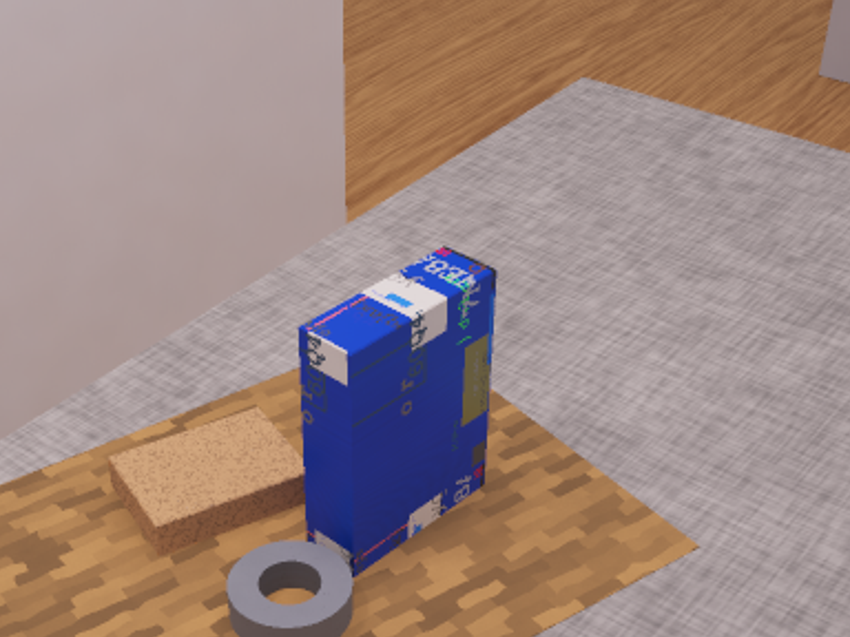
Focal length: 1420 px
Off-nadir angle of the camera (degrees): 57°
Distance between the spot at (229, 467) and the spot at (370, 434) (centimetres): 12 centimeters
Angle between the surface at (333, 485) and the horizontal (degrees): 90°
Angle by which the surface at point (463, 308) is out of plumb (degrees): 0°
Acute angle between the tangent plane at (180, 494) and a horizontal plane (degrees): 0°
